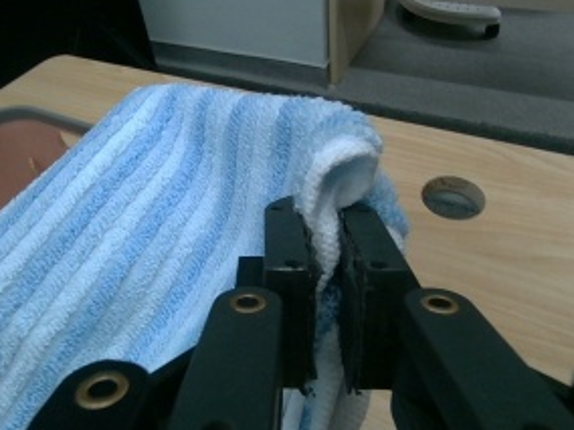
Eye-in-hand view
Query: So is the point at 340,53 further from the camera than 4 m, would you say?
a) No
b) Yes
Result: a
